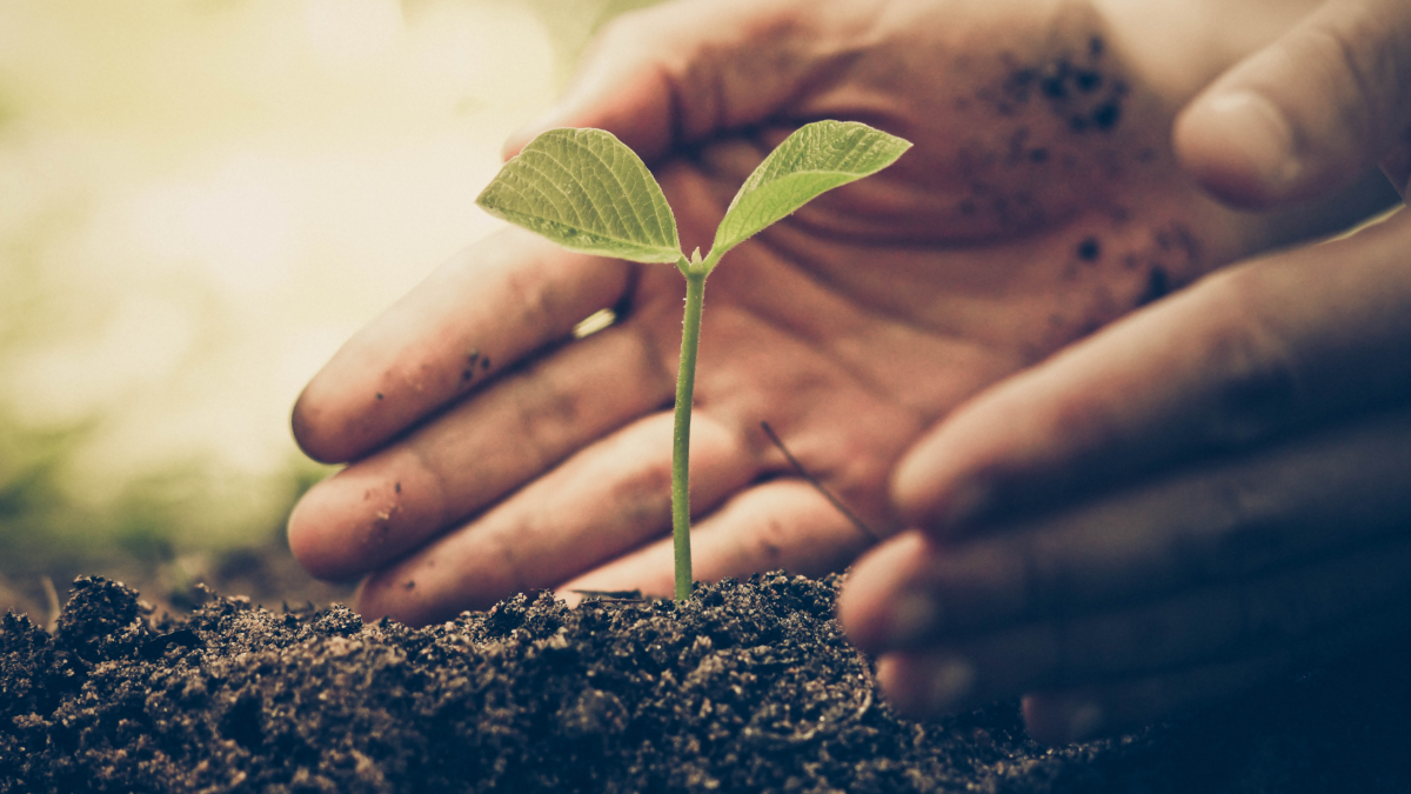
(1) Determine whether the green leaf seen at (586, 197) is positioned at a distance of less than 0.2 metres from the camera. Answer yes or no.
Solution: yes
(2) Identify the one closer to the camera: pixel (1103, 124) or the young plant sprout seen at (644, 224).
Solution: young plant sprout seen at (644, 224)
(3) Could you estimate how far the plant stem seen at (686, 428) is from the camera? Measure in m.
Solution: 0.137
(4) How much is the distance from the green leaf seen at (586, 197) to the plant stem seen at (686, 428)? Measure in m.
Solution: 0.036
